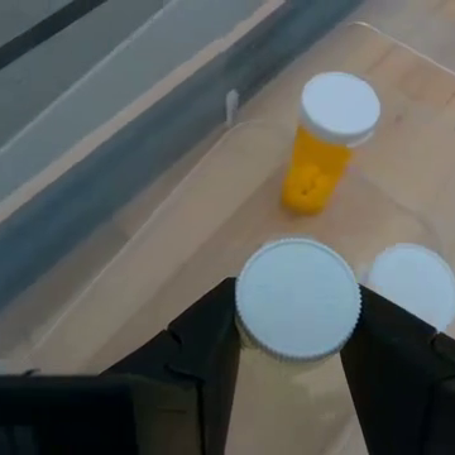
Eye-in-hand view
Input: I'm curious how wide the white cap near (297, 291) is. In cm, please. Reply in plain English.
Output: Looks like 2.5 centimetres.
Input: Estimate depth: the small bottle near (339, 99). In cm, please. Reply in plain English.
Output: The camera is 12.7 centimetres from the small bottle near (339, 99).
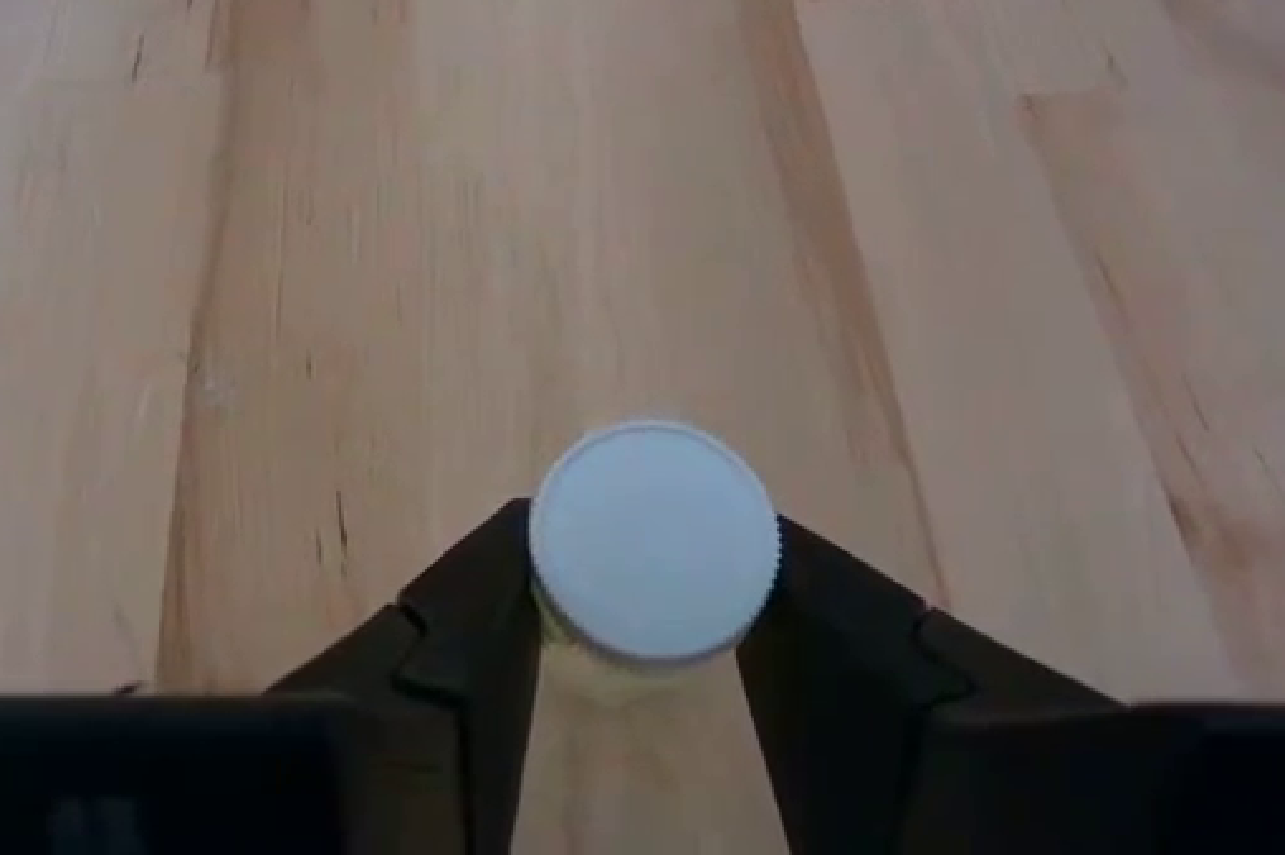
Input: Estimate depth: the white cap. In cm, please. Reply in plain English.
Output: The camera is 8.5 centimetres from the white cap.
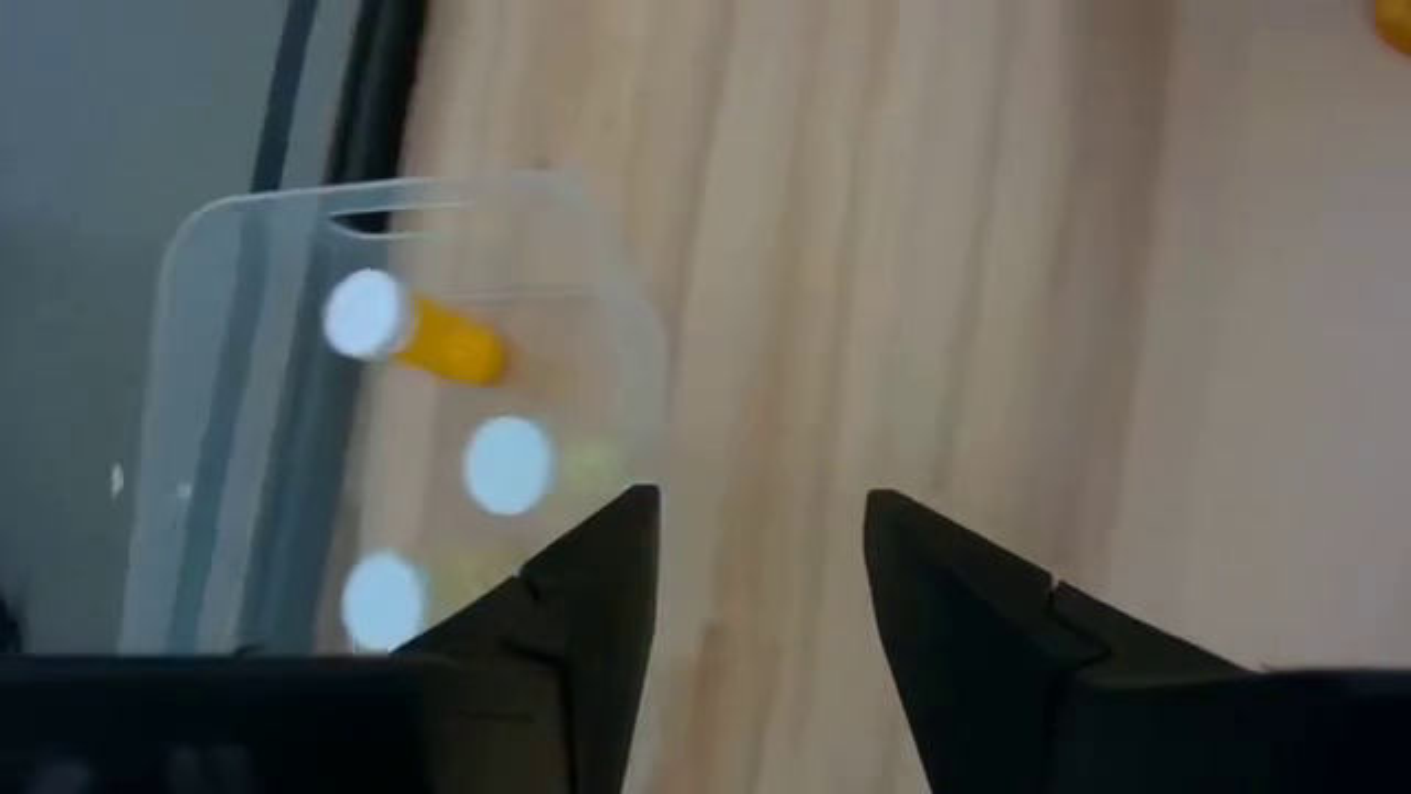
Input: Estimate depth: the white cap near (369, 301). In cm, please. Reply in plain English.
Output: The camera is 19.7 centimetres from the white cap near (369, 301).
